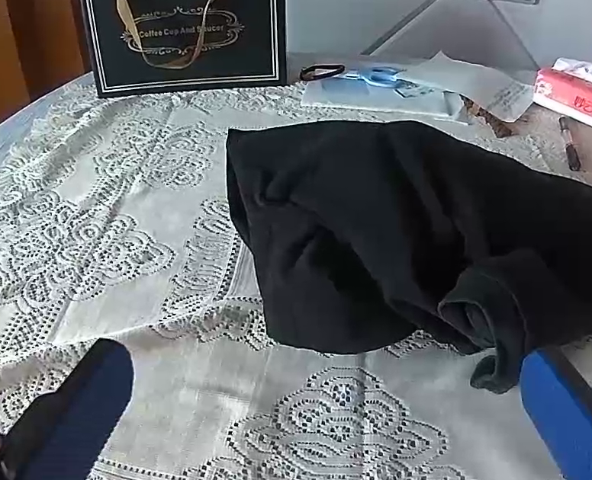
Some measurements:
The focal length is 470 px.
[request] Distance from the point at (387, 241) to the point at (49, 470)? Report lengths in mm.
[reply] 223 millimetres.
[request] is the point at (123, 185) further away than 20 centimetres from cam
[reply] Yes.
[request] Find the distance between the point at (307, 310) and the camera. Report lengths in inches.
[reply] 11.2 inches.
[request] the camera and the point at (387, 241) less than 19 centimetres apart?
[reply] No.
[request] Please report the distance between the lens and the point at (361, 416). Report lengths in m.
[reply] 0.280 metres.
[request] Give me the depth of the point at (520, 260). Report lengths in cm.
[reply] 25.8 centimetres.
